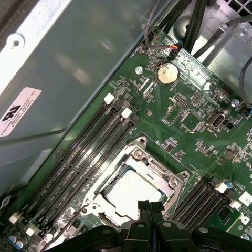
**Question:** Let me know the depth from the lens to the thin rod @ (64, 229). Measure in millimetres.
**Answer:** 216 millimetres.

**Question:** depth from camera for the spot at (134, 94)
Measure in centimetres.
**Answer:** 20.6 centimetres.

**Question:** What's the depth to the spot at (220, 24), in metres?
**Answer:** 0.208 metres.

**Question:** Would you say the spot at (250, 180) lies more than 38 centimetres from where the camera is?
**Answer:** No.

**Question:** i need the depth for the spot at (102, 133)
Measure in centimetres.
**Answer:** 20.7 centimetres.

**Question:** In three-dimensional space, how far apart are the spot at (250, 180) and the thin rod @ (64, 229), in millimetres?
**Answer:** 198 millimetres.

